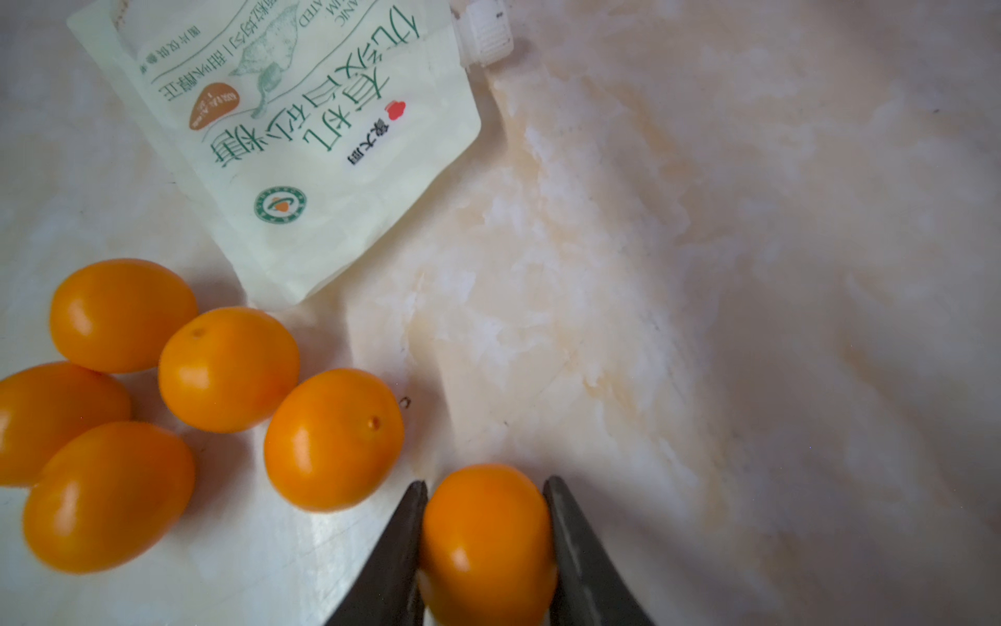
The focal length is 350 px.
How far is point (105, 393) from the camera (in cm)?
10.6
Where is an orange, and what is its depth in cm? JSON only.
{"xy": [335, 431], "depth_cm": 8.4}
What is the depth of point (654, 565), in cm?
9.1
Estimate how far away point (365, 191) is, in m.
0.126
